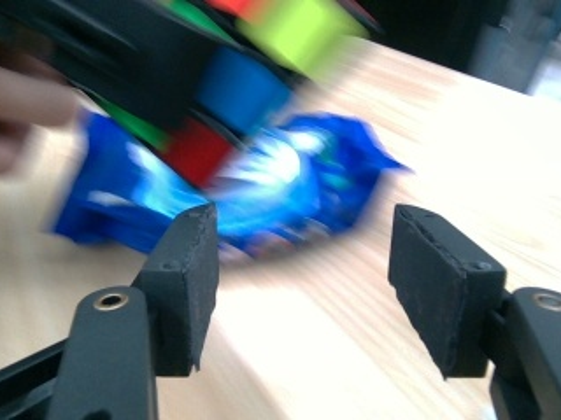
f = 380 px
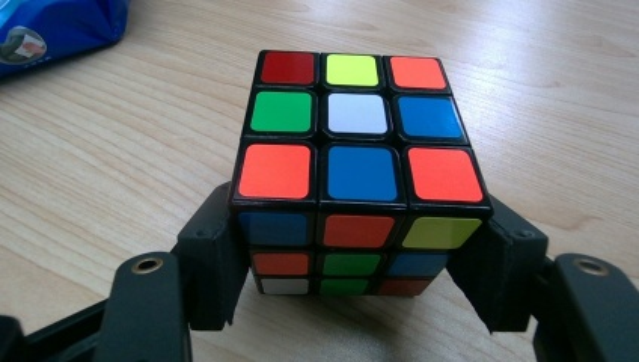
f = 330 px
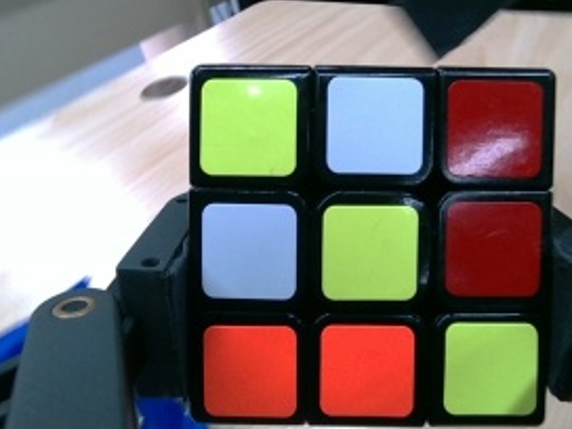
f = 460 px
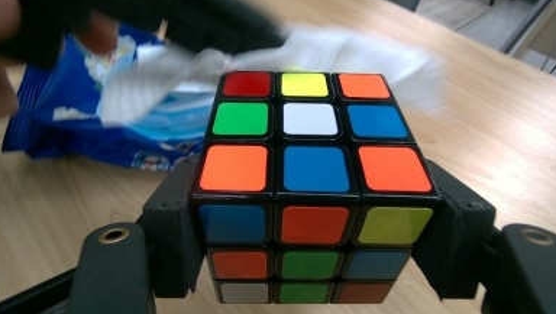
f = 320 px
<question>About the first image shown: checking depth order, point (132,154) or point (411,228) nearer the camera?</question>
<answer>Point (411,228).</answer>
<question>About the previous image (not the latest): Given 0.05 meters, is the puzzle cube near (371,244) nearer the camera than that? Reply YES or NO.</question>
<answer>NO.</answer>
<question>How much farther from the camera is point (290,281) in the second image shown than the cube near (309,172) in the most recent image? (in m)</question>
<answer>0.024 meters.</answer>
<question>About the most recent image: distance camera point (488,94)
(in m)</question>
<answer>About 0.327 meters.</answer>
